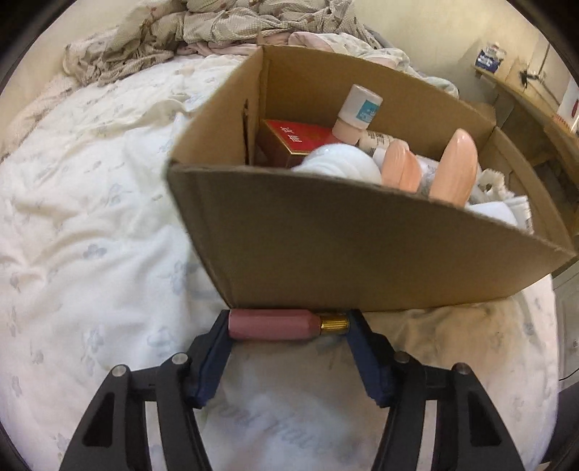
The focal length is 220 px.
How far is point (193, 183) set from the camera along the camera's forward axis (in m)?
0.04

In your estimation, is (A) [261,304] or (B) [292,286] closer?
(B) [292,286]

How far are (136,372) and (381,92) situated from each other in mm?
270

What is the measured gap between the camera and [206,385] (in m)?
0.07

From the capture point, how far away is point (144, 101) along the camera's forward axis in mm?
239

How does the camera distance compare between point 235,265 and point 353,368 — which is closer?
point 235,265

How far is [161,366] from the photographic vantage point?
2.66 inches

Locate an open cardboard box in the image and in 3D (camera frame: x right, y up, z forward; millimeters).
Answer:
(354,254), at (19, 0, 64)

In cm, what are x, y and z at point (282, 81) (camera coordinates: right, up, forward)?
(-0.8, 15.5, 15.8)

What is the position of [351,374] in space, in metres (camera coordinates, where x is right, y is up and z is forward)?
(0.034, -0.067, 0.109)

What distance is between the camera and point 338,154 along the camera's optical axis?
8.4 cm

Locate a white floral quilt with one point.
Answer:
[90, 235]

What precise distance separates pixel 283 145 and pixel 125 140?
0.22 m

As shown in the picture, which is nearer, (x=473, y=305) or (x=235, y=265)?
(x=235, y=265)

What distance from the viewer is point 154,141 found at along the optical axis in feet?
0.64

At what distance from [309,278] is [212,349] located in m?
0.05

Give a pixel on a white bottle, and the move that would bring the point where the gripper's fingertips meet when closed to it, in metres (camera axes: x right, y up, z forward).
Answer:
(355, 108), offset (0.057, 0.161, 0.028)

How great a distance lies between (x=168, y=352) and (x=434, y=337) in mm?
167

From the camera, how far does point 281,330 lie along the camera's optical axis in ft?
0.34

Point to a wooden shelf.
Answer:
(535,105)

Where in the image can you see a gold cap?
[334,324]

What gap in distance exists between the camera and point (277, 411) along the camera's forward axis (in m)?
0.10

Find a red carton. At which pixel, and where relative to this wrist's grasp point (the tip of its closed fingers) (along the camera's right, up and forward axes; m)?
[292, 140], offset (0.002, 0.120, 0.022)
